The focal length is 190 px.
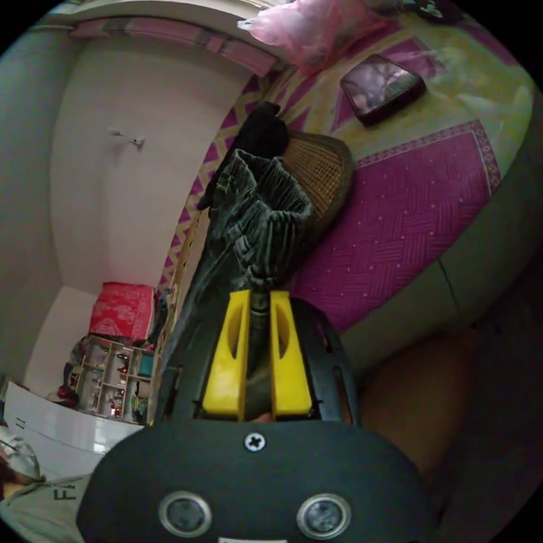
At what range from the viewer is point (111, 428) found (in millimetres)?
1614

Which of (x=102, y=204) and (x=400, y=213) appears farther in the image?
(x=102, y=204)

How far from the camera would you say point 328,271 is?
9.55 inches

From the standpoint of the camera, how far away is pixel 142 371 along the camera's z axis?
2928mm

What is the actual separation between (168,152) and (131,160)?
1.677 feet

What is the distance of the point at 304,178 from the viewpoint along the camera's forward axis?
31.6cm

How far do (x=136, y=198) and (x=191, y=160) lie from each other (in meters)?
0.97

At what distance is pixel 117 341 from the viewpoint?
290.4 cm

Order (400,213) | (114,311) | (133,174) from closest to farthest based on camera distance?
(400,213)
(133,174)
(114,311)

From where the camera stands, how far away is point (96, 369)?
2437 mm

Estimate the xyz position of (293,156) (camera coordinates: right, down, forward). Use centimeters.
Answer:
(4.8, -24.4, 37.4)

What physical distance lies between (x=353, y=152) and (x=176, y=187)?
268.8 centimetres

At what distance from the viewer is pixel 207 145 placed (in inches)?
79.99

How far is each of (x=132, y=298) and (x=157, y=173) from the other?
256.3 centimetres

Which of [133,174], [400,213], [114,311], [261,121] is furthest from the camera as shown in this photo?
[114,311]

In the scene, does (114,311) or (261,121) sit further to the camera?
(114,311)

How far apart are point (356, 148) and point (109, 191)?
3120 mm

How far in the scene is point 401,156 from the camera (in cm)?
18.4

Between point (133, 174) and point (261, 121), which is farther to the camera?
point (133, 174)

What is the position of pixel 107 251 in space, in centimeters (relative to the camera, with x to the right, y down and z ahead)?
(-291.1, -43.6, 270.8)

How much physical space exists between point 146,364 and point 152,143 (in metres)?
3.76

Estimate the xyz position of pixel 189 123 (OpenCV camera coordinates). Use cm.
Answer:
(-91.3, -175.1, 179.0)

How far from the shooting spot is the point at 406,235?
0.17m
